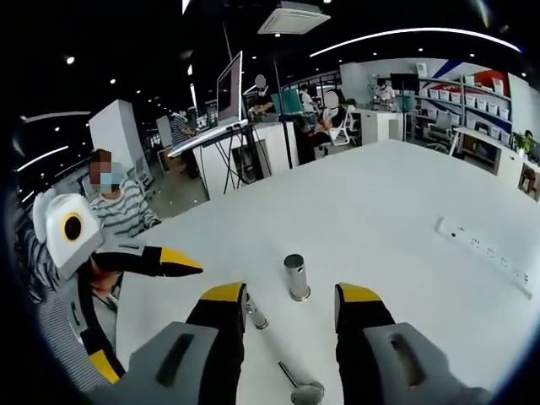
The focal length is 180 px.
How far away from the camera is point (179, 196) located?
2.619 meters

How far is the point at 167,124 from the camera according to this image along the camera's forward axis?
136.71 inches

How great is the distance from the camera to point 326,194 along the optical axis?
1.293ft

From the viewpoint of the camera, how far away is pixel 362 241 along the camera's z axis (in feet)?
0.829

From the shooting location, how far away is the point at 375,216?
0.296 meters

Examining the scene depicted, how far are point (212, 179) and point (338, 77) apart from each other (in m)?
5.008

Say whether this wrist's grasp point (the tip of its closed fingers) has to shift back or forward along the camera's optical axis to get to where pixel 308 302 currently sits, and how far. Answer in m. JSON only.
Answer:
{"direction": "forward", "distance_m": 0.062}

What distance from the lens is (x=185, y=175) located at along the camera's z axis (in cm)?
356.3

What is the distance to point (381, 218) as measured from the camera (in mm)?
289

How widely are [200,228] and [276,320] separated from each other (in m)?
0.266

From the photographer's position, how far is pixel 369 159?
550 millimetres

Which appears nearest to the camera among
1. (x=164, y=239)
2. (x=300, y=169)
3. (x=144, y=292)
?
(x=144, y=292)

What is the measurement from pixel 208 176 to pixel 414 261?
1.938 meters

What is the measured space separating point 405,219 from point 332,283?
19.1 cm

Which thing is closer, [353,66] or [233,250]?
[233,250]

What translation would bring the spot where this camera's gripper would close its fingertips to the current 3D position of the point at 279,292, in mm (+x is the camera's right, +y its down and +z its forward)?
(-5, 46, 81)

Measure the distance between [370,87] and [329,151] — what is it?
3.590 m

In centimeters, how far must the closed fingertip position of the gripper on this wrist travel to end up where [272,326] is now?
8.4

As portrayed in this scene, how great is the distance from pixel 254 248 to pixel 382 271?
0.198 meters

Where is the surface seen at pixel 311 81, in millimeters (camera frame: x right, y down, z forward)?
(885, -3574, 4139)

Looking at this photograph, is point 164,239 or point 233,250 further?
point 164,239

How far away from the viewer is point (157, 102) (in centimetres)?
313.7

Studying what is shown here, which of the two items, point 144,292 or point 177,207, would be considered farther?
point 177,207

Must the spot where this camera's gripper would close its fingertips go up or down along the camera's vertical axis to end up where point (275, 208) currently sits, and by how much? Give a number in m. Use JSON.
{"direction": "up", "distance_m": 0.057}

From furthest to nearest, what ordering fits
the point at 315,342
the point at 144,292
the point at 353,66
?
the point at 353,66
the point at 144,292
the point at 315,342

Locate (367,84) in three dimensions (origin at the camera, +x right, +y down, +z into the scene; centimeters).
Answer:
(251.5, -353.9, 384.4)

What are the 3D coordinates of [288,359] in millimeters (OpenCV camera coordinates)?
(8, 153, 131)
